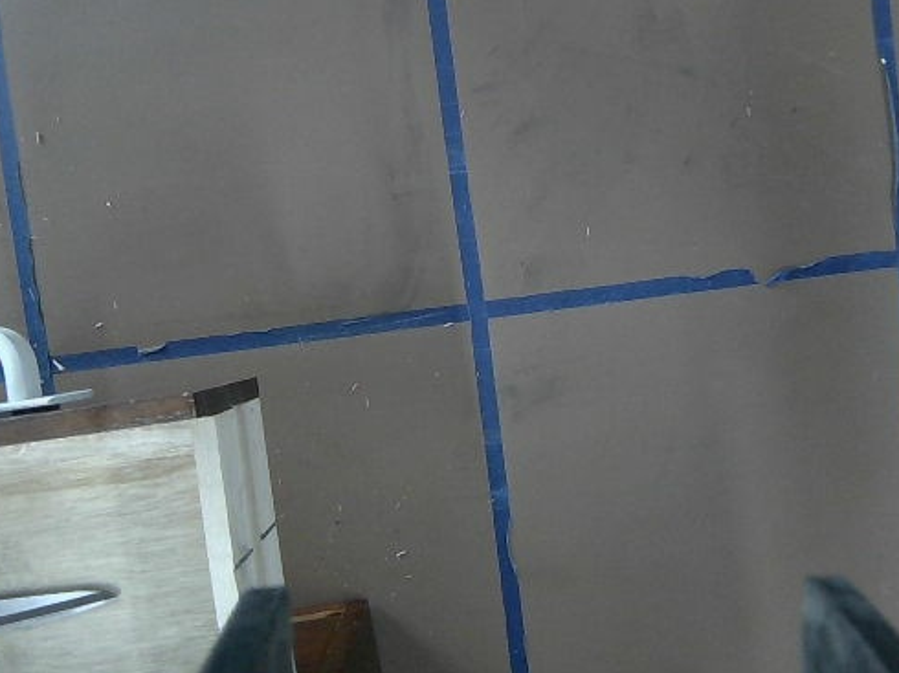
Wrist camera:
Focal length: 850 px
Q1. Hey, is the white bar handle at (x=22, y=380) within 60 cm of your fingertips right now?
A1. yes

